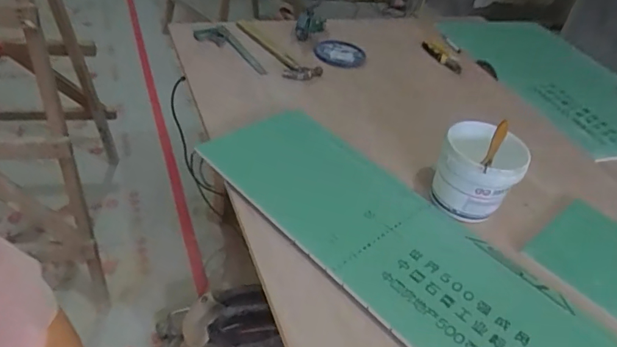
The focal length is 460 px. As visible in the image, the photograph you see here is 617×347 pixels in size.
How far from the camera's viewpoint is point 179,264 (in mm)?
1626

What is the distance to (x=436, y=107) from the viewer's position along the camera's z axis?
4.577 feet

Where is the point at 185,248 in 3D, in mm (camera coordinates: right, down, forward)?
(-456, 278, 1690)

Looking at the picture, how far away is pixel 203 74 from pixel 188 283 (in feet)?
2.376

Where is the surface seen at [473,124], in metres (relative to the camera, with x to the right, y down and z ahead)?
(0.330, -0.097, 0.929)

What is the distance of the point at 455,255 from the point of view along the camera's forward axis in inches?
32.53

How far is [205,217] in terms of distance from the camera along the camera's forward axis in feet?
5.795

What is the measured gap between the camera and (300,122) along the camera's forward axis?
40.27 inches

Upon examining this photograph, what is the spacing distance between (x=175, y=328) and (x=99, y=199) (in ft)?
2.096

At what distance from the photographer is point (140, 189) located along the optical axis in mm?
1907

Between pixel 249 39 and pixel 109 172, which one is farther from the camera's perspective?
pixel 109 172

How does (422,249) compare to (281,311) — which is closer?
(281,311)

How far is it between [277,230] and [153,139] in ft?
5.043

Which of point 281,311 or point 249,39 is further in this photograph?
point 249,39

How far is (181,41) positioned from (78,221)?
1.979ft

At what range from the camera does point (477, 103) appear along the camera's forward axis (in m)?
1.407

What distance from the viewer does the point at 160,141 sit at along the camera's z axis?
2152 millimetres

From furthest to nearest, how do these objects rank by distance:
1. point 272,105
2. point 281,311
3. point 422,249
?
point 272,105
point 422,249
point 281,311

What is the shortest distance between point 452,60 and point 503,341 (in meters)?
1.070

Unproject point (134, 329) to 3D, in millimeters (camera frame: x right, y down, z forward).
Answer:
(-549, 492, 1427)

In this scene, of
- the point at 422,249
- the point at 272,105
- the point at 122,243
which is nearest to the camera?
the point at 422,249

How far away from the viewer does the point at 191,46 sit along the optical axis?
4.374 ft

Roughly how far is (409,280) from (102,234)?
1.285 metres
